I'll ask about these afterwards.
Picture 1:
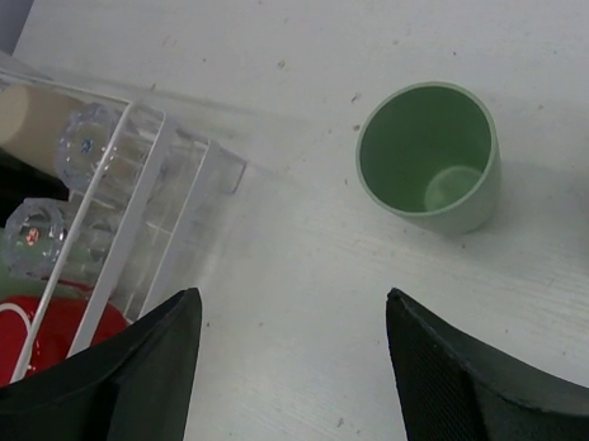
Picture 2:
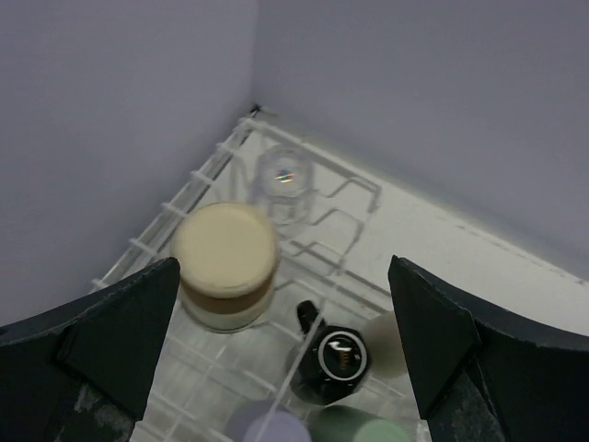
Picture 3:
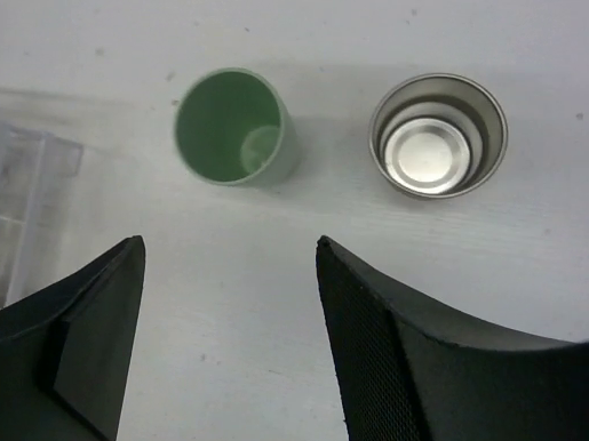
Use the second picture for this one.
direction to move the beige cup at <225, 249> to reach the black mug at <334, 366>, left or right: right
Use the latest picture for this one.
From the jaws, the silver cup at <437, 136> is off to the right as seen in the photo.
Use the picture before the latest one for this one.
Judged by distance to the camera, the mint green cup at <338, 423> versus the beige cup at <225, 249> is farther.
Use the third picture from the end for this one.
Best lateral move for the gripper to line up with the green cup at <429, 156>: right.
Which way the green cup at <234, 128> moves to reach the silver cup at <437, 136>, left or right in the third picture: right.
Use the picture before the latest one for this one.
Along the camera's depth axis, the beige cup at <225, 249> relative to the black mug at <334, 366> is closer.
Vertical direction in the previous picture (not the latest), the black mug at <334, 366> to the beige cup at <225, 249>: up.
